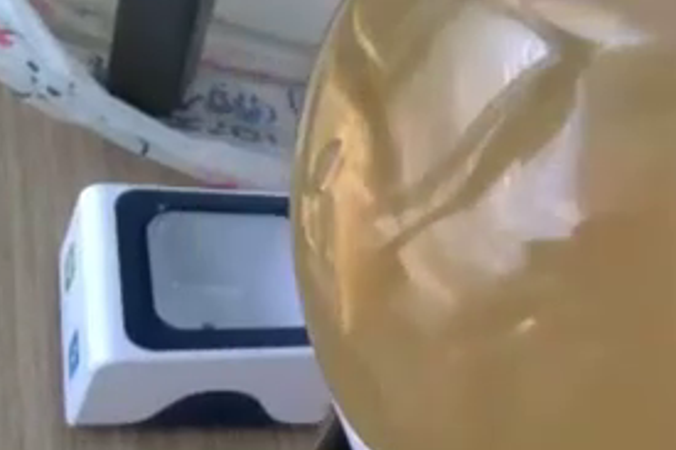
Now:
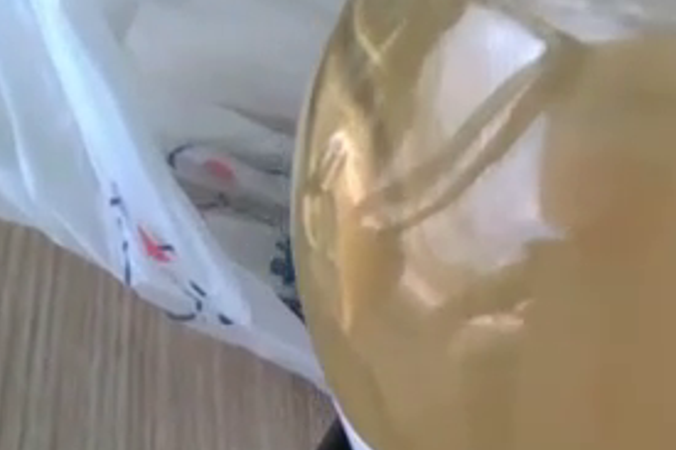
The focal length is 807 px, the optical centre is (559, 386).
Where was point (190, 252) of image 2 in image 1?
[30, 38]
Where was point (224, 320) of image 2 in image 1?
[51, 93]
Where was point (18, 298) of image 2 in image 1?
out of view
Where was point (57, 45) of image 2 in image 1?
out of view
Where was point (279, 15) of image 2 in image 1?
out of view
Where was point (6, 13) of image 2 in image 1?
out of view
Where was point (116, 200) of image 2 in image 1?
out of view
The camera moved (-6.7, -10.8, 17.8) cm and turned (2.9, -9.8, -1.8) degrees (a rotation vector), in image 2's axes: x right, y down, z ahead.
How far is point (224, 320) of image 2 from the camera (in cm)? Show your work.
Same point in image 1: (51, 93)
Lens distortion: small
Corrected for the turn = (51, 93) rotated by (-2.9, 9.8, 1.8) degrees = (240, 149)
Shift in y = 149 - 320 = -171 px
Pixels from centre = 149 - 386 = -237 px
Depth = (focal length * move down - pixels from centre * move ahead) / shift = (807 * (-10.8) - (-237) * 17.8) / (-171) = (-8715.6 - (-4218.6)) / (-171) = -4497 / (-171) = 26.3 cm
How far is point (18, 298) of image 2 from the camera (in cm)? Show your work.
Same point in image 1: out of view, so can't triangulate
Estimated depth ≈ 26.0 cm
